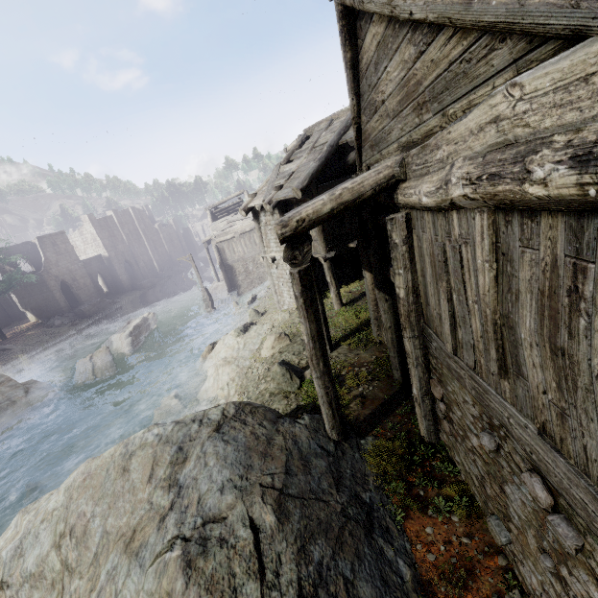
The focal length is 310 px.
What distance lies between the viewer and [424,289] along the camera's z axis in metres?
5.22

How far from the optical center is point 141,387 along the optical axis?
61.4 ft

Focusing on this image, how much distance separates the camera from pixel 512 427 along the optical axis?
3249 mm

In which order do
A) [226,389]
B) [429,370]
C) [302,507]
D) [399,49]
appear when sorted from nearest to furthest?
[399,49] < [302,507] < [429,370] < [226,389]

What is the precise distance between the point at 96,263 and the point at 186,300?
1919 centimetres

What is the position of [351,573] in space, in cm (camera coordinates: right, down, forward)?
(73, 381, 427)

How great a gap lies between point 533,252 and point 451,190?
1064mm

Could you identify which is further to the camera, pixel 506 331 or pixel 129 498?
pixel 129 498

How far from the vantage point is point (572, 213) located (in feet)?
6.34

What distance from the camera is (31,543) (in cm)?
549

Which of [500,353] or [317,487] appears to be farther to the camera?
[317,487]

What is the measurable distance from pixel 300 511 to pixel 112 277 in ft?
175

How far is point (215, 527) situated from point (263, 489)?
90 centimetres

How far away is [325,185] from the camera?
1346 cm

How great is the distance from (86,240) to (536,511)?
188ft

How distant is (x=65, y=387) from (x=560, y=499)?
2895cm

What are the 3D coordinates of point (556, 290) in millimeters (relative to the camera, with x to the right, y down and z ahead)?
(1794, -61, 2157)

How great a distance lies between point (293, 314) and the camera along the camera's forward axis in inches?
652

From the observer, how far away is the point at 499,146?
2.39 meters

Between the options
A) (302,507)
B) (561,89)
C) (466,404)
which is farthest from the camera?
(302,507)

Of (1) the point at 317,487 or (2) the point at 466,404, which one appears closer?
(2) the point at 466,404

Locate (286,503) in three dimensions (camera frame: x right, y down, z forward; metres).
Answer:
(-0.21, 3.35, 5.03)

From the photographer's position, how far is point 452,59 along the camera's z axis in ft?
9.27
